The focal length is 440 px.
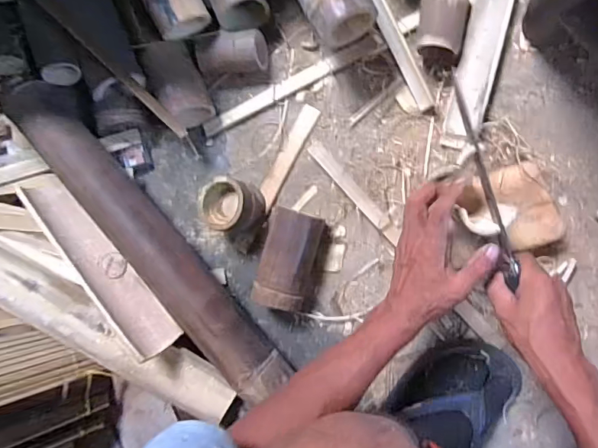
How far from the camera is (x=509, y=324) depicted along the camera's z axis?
41.1cm

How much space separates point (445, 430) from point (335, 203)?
0.34 metres

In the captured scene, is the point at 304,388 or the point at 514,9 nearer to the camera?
the point at 304,388

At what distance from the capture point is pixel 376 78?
2.081 ft

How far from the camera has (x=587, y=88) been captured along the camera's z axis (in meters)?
0.54

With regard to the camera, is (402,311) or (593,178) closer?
(402,311)

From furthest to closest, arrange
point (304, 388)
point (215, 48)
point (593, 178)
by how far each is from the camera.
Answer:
point (215, 48), point (593, 178), point (304, 388)

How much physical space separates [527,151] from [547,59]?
0.461ft

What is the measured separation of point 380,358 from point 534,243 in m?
0.26

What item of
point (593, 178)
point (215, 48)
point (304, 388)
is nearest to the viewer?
point (304, 388)

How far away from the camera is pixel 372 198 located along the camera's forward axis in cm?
63.0

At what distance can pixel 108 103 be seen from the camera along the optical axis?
2.319 ft

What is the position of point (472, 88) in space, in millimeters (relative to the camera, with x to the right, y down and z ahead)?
(243, -190, 574)

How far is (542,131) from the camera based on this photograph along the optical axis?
55.6 centimetres

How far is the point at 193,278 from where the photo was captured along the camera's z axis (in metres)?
0.62

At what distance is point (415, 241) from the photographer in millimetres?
465

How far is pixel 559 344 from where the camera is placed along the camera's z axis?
1.236ft

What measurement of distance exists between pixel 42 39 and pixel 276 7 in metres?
0.33

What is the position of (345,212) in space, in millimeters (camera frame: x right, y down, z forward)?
(73, -18, 650)

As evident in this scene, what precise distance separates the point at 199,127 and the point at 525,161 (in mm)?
491

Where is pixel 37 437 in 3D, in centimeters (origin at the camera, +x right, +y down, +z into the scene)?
(-30.1, 25.2, 59.9)

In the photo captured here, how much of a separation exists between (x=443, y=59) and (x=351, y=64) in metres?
0.14

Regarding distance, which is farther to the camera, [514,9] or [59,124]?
[59,124]
